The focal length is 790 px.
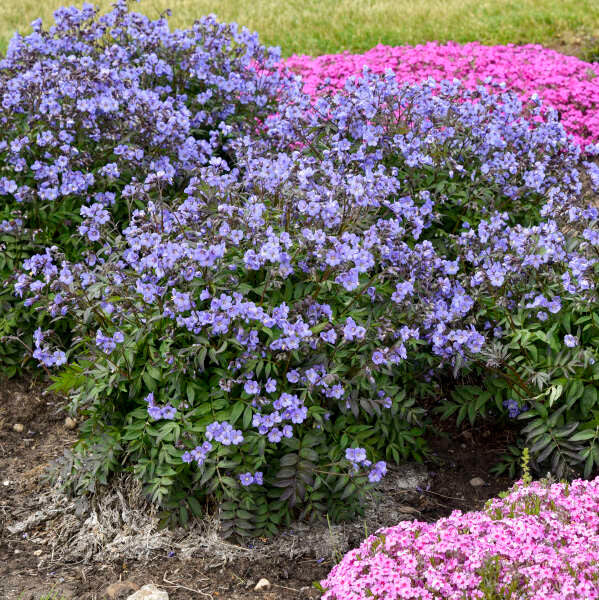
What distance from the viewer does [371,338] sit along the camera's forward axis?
3.35 meters

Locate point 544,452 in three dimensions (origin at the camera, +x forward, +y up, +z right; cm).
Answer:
(347, -67, 107)

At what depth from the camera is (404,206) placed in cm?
377

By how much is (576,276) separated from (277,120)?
1.92m

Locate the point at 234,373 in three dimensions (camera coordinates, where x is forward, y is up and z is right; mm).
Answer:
(3213, -298, -264)

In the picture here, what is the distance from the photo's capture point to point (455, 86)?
4641mm

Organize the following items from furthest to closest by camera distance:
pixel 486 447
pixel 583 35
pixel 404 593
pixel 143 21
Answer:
pixel 583 35 > pixel 143 21 > pixel 486 447 > pixel 404 593

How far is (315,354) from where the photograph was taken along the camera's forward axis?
3.24 metres

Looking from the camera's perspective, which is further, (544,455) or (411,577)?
(544,455)

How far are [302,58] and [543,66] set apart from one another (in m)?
2.83

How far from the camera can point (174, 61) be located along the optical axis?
5.17 meters

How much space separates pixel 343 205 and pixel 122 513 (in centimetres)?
167

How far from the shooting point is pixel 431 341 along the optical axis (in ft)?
11.8

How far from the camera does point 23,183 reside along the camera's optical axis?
4.41 meters

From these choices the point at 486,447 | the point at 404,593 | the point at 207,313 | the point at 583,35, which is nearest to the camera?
the point at 404,593

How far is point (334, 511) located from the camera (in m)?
3.36

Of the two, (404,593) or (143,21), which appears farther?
(143,21)

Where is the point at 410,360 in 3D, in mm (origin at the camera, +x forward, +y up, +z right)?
(3861, -295, 541)

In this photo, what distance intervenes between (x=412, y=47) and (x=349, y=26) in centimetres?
170

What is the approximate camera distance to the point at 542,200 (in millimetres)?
4457

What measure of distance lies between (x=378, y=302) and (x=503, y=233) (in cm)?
81

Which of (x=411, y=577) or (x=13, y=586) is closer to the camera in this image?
(x=411, y=577)

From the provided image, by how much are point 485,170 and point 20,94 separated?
259 centimetres
